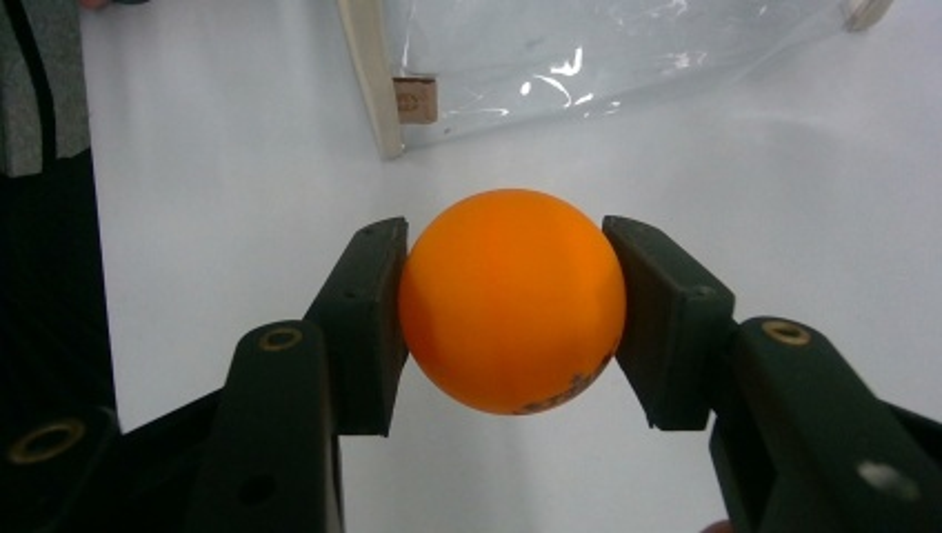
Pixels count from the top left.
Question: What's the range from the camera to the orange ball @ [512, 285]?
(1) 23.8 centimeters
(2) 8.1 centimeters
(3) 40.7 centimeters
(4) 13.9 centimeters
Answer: (2) 8.1 centimeters

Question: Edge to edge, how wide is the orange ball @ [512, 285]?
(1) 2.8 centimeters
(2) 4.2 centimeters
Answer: (2) 4.2 centimeters

